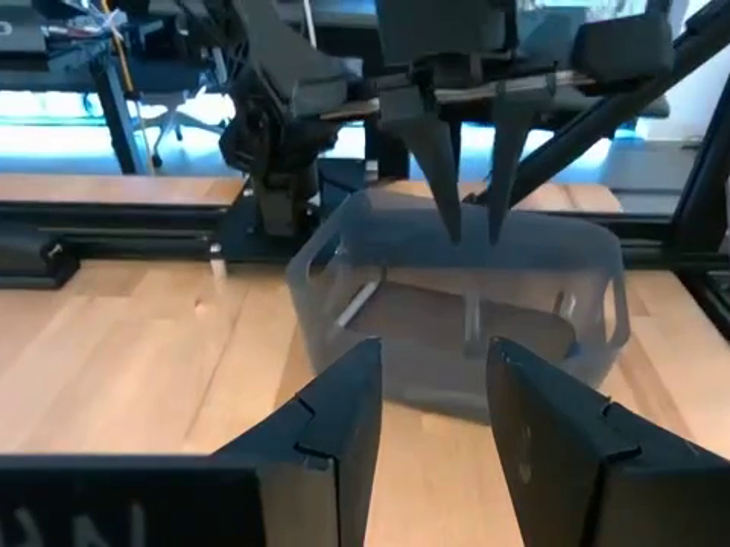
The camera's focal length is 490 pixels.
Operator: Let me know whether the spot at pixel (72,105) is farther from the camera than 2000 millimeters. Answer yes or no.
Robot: Yes
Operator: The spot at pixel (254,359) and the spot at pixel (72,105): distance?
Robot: Approx. 3089 millimeters
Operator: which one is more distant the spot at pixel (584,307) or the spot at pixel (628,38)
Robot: The spot at pixel (584,307)
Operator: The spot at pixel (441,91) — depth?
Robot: Approx. 254 millimeters
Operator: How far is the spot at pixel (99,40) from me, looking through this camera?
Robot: Approx. 1644 millimeters
